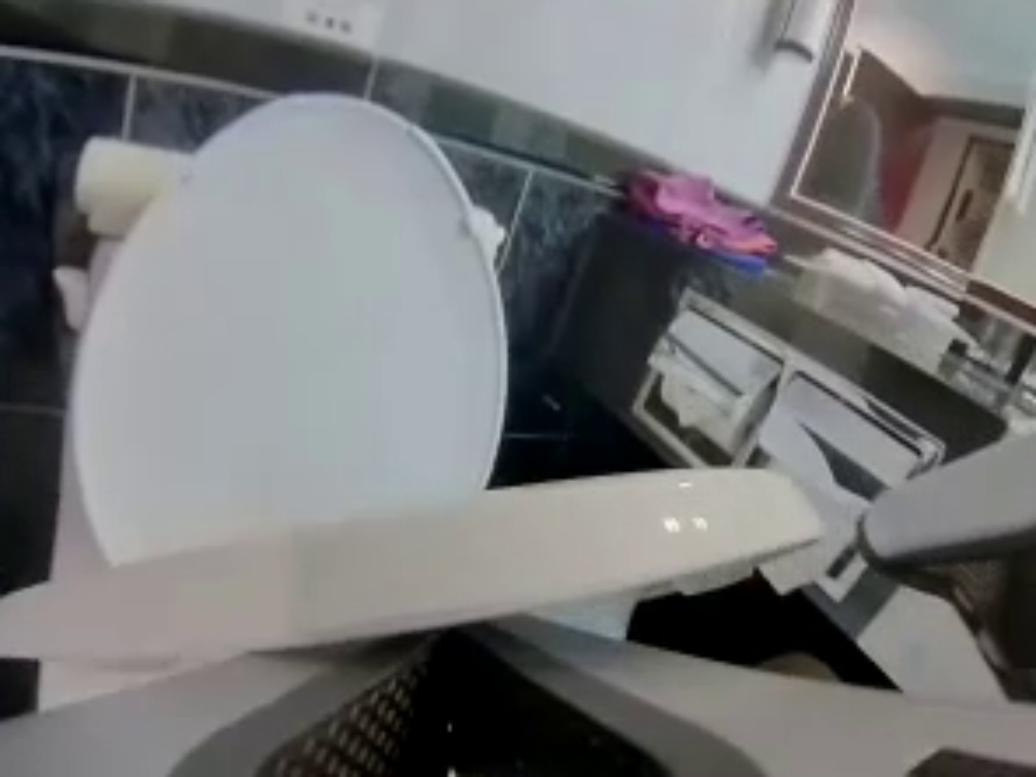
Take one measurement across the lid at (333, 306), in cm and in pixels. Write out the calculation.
True span ~ 32.7 cm
Edge pixels: (77, 353), (494, 278)
Span in the image = sqrt((494 - 77)**2 + (353 - 278)**2) = 424 px
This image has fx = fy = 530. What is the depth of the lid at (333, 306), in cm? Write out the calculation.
Distance from the camera = focal length * true span / span in the image = 530 * 32.7 / 424 = 40.9 cm
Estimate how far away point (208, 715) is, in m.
0.07
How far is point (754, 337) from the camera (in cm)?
48.1
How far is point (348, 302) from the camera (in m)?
0.41
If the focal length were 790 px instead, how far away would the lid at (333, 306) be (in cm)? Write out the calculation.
Distance from the camera = focal length * true span / span in the image = 790 * 32.7 / 424 = 60.9 cm
